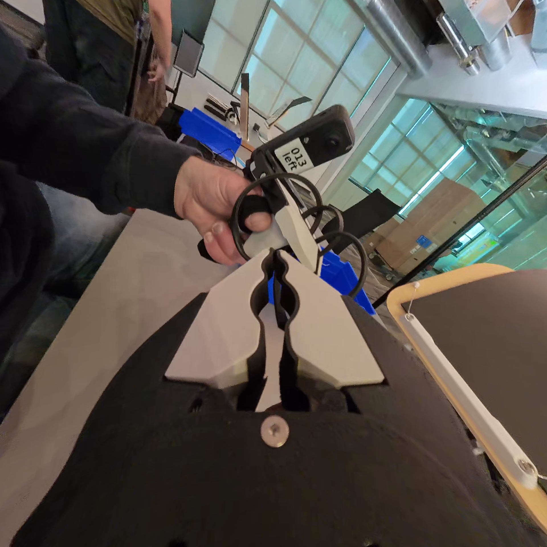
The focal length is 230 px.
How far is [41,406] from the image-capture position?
20.6 cm

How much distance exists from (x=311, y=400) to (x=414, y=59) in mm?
5526

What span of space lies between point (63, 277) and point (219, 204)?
13.13 inches

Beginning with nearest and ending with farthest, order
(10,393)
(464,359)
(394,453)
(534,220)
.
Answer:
(394,453) < (10,393) < (464,359) < (534,220)

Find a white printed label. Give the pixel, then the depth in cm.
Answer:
(293, 158), 25.4 cm

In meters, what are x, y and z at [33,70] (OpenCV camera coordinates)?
(-0.236, -0.200, 0.226)

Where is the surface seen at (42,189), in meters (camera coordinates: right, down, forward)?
(-0.361, -0.131, 0.359)

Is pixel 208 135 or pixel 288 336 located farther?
pixel 208 135

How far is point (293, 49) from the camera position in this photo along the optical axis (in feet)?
13.093

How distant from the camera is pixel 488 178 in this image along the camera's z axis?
4.901 m

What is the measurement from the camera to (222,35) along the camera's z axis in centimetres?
375.1

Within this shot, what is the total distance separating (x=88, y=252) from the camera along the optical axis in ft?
1.342

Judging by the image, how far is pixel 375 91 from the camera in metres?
4.530

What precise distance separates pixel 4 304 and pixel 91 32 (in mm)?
1908

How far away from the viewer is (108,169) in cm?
24.0

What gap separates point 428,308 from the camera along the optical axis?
0.385m

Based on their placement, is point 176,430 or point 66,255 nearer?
point 176,430

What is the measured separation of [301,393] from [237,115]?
222.9cm
